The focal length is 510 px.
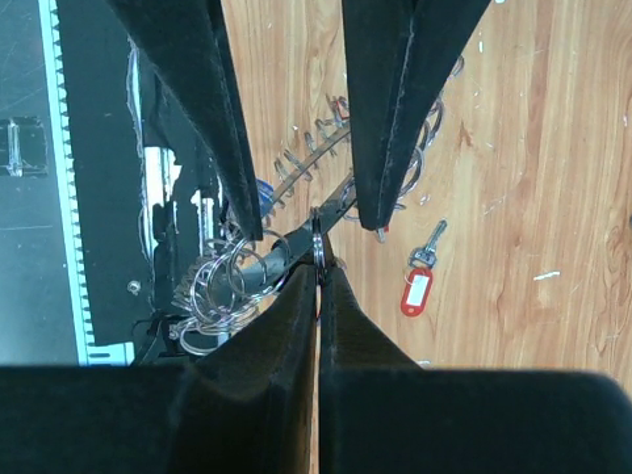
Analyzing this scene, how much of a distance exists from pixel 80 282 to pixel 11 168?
106 millimetres

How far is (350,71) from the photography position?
135 mm

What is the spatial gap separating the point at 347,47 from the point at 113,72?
0.32 m

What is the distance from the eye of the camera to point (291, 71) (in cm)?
40.5

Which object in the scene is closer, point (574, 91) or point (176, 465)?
point (176, 465)

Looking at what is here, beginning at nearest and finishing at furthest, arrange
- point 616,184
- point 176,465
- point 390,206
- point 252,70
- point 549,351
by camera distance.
point 176,465
point 390,206
point 252,70
point 616,184
point 549,351

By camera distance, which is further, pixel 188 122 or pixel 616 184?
pixel 616 184

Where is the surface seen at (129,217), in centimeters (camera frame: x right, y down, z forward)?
(-15.3, -1.7, 42.8)

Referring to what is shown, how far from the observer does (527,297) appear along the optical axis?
478mm

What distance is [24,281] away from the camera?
17.24 inches

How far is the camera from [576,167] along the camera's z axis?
444 mm

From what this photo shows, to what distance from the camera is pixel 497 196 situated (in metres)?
0.45

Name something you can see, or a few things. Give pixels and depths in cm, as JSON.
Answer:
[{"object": "red-tagged key", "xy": [418, 292], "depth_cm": 46.5}]

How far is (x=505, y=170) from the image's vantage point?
441 mm

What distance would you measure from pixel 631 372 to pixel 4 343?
594 millimetres

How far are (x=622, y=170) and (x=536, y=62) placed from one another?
0.13 m

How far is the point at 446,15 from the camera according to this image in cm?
8.8

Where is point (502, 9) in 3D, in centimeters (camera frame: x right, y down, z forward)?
(15.3, -18.7, 40.2)
